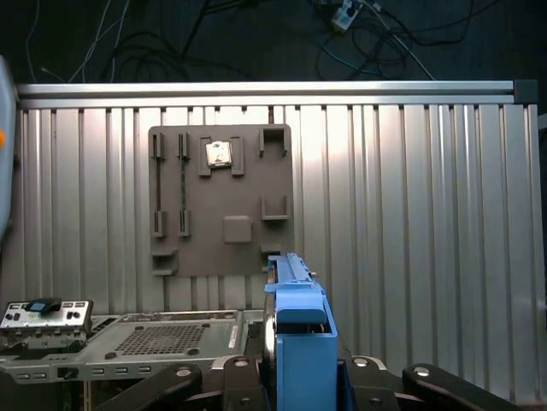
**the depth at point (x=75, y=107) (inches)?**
19.4 inches.

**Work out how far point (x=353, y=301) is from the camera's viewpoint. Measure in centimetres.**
50.3 centimetres.

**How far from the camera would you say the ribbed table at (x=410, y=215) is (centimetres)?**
51.2 centimetres.

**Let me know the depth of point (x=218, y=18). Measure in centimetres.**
137.0 centimetres.

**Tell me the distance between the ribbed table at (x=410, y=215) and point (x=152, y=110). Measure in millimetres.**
417 millimetres.

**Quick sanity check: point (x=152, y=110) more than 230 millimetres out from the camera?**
Yes.

